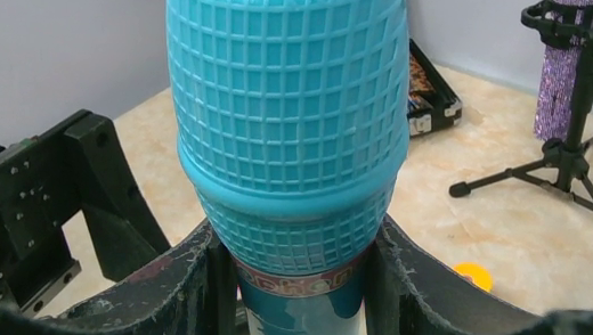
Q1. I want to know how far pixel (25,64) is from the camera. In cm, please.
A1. 73.0 centimetres

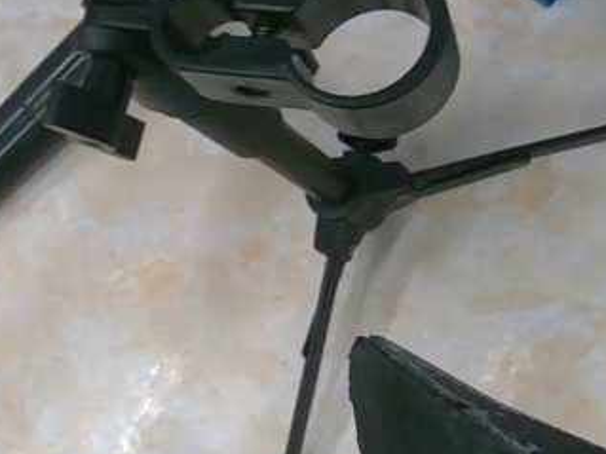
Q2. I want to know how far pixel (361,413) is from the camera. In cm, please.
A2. 14.8 centimetres

